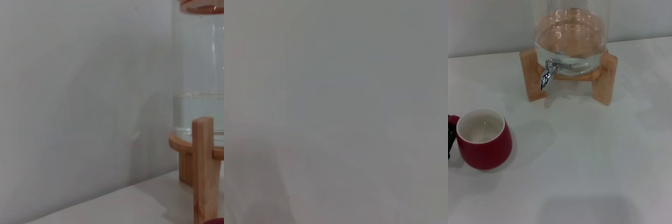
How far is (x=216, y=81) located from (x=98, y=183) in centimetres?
24.6

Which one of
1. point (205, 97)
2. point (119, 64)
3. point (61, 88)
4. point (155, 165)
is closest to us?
point (205, 97)

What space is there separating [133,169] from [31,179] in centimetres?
18.6

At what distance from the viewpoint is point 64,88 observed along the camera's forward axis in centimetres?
42.1

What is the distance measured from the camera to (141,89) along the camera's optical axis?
50.4 cm

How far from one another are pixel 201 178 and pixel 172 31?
0.695 ft

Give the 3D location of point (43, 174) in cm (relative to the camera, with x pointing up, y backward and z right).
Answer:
(-9.1, -41.7, -9.9)

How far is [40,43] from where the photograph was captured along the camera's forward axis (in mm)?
394

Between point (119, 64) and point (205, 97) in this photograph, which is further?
point (119, 64)

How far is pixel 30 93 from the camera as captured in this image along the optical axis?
15.50 inches

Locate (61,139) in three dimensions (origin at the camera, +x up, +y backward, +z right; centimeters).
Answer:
(-4.1, -42.8, -7.5)

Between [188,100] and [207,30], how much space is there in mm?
98

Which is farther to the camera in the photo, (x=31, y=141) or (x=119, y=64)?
(x=119, y=64)

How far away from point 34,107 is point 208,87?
240mm

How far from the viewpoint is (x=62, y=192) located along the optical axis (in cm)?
43.8

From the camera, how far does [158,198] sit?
445 millimetres

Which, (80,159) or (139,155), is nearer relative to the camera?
(80,159)

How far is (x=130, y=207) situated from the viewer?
1.384ft

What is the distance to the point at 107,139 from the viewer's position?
18.67 inches

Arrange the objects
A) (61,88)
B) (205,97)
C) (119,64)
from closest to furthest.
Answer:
(205,97), (61,88), (119,64)

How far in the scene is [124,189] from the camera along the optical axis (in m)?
0.483

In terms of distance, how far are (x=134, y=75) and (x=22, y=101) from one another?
0.197 m

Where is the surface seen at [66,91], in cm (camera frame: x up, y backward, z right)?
(3.0, -42.3, -6.8)
